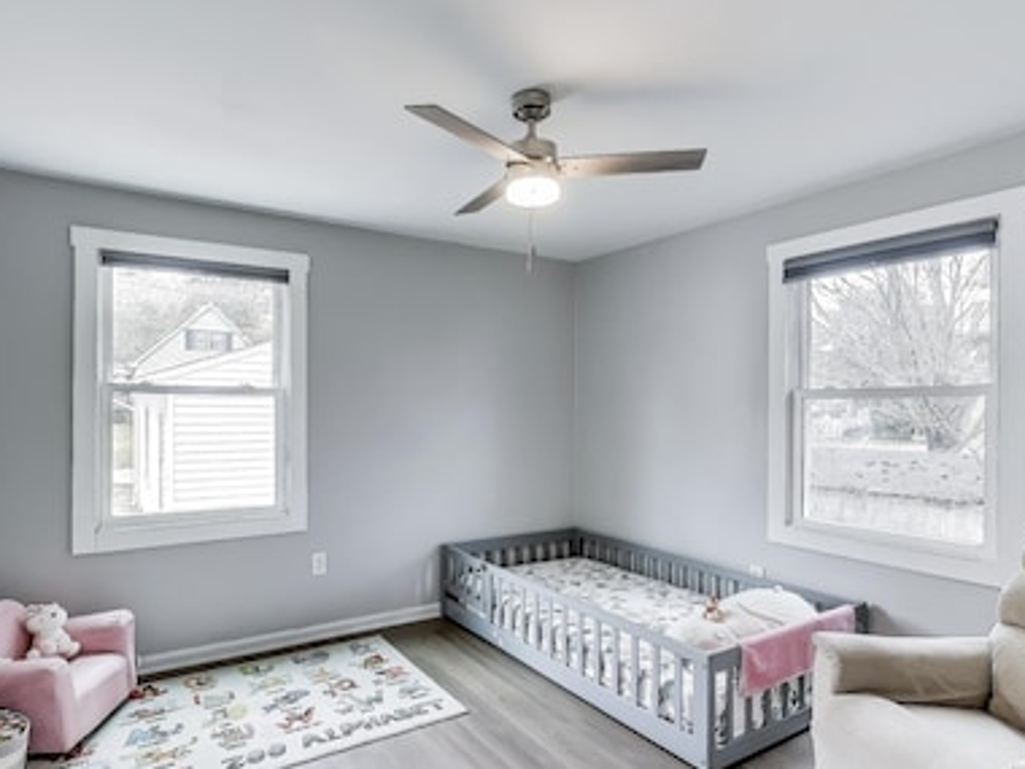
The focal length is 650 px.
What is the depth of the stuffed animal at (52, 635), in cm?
285.5
